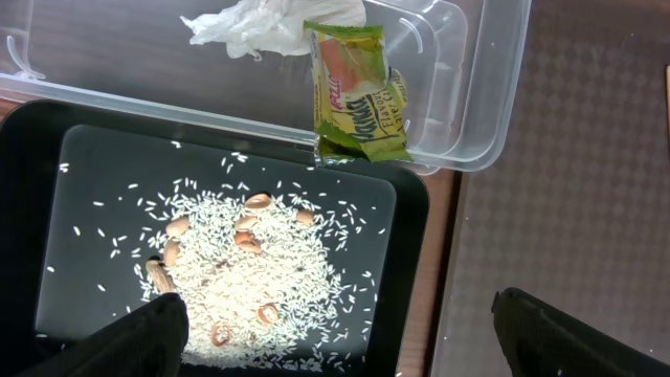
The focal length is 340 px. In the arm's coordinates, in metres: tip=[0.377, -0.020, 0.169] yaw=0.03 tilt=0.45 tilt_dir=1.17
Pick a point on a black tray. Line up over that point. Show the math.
Black tray: pixel (45, 136)
Where the gripper would land: (291, 221)
Error right in the picture ~ -0.161 m
Error up in the picture ~ 0.060 m
Picture right, in the arm's axes = (cos(yaw), sin(yaw)) = (cos(0.03), sin(0.03)) = (1.000, 0.030)
Picture up, in the arm's axes = (-sin(yaw), cos(yaw)) = (-0.030, 1.000)
Move = error right * picture right + error up * picture up = -0.161 * (1.000, 0.030) + 0.060 * (-0.030, 1.000) = (-0.163, 0.055) m
Goal = tip + move = (0.377, -0.020) + (-0.163, 0.055) = (0.214, 0.035) m
Length of the move = sqrt((-0.163)**2 + 0.055**2) = 0.172 m
Lined up before moving (within 0.02 m)? 0.172 >= 0.02, so no
